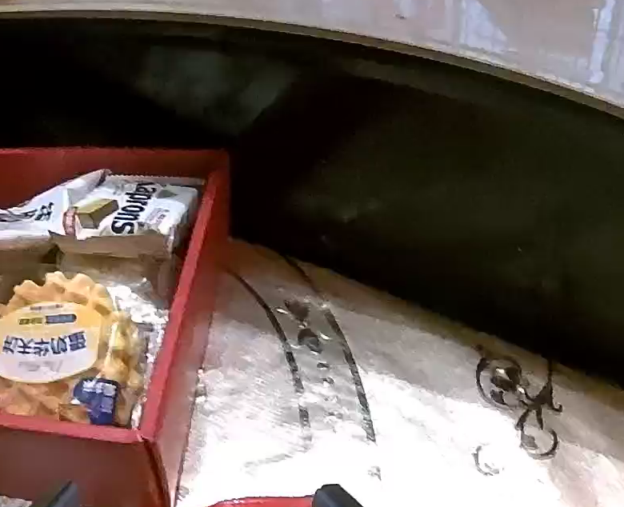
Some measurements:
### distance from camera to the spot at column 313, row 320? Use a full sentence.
The camera sees the spot at column 313, row 320 at a depth of 32.0 centimetres.

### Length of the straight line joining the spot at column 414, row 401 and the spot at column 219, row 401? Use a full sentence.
A straight line from the spot at column 414, row 401 to the spot at column 219, row 401 would be 9.5 centimetres long.

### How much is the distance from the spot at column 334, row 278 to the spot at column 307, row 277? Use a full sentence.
The Euclidean distance from the spot at column 334, row 278 to the spot at column 307, row 277 measures 1.6 centimetres.

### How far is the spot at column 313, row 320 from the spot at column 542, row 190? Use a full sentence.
Going straight from the spot at column 313, row 320 to the spot at column 542, row 190 covers 14.2 centimetres.

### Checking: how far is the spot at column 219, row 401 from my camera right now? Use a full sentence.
The z-distance from the camera to the spot at column 219, row 401 is 27.7 centimetres.

